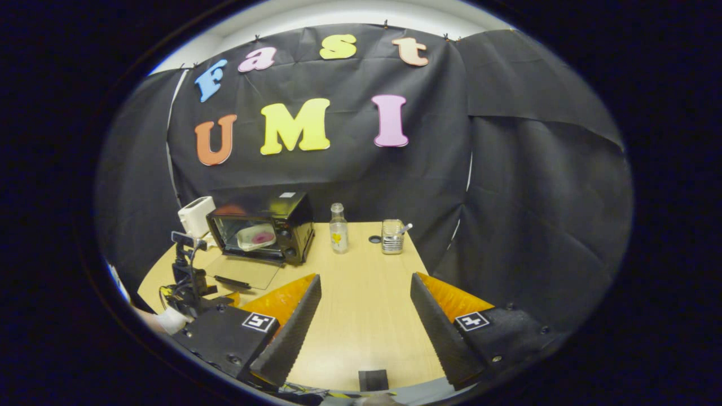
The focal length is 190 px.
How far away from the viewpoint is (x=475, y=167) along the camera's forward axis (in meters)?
0.775

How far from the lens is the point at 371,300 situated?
409 mm

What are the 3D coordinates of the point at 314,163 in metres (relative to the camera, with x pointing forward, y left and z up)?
(0.801, 0.219, 0.233)

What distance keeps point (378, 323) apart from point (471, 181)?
2.823 ft

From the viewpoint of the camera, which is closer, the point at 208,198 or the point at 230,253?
the point at 230,253

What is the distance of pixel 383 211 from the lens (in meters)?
0.902

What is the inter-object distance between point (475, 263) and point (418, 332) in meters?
0.676

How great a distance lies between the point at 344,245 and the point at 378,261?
130 mm

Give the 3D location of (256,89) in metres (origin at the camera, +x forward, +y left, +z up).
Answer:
(0.611, 0.544, 0.696)

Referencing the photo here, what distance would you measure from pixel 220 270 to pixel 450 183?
3.661 ft

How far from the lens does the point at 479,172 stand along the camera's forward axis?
74.6 cm

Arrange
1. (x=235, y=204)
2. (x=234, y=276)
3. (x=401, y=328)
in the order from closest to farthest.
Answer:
(x=401, y=328) → (x=234, y=276) → (x=235, y=204)

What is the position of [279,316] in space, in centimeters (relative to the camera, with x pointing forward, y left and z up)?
(7.7, 4.7, -7.0)

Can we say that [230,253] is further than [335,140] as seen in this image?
No

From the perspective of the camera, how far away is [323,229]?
766 mm

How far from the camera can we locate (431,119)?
731mm

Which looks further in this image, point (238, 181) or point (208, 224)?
point (238, 181)

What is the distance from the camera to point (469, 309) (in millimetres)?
76

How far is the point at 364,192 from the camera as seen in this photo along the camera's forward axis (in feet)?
2.827

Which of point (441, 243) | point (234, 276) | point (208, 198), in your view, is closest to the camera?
point (234, 276)

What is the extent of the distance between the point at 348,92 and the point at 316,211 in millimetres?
685

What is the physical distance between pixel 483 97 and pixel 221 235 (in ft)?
4.382

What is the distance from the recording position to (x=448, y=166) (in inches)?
32.28
